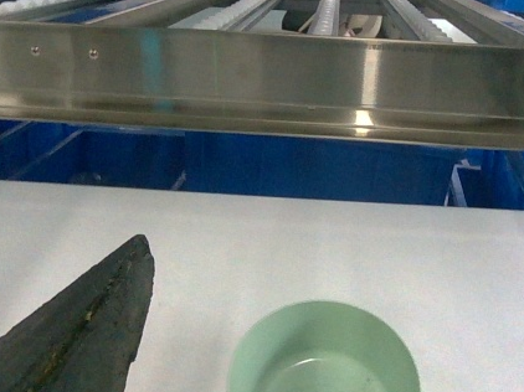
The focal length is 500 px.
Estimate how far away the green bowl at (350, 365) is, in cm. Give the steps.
True size ≈ 12.3 cm
Edges: (230, 365), (415, 365)
Size in the image = 415 - 230 = 185 px
Distance from the camera = focal length × true size / size in the image = 500 × 12.3 / 185 = 33.2 cm
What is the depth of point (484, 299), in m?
0.435
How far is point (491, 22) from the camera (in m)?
0.671
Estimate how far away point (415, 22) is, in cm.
78.4
